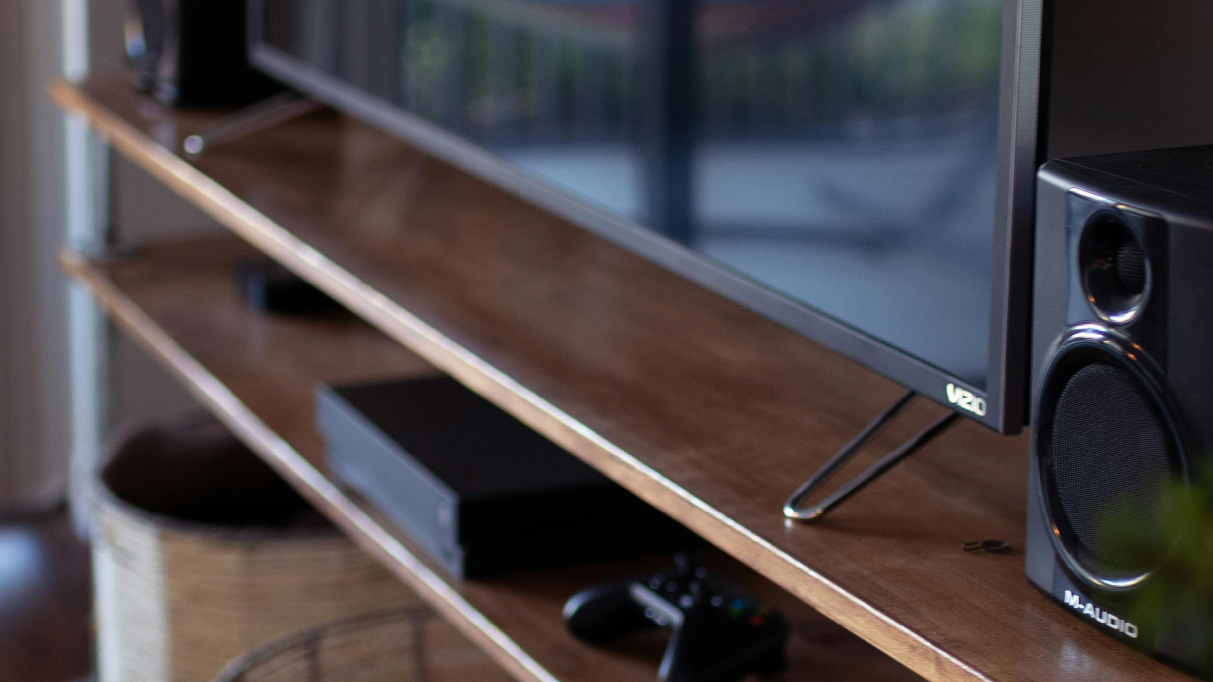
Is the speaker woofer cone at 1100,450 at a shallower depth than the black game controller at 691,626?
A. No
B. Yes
B
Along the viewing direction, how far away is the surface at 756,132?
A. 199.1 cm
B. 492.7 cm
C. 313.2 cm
A
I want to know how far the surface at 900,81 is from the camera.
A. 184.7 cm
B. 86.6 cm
A
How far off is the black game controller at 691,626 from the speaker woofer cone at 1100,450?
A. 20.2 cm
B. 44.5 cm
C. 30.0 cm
B
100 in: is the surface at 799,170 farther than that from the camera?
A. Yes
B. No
B
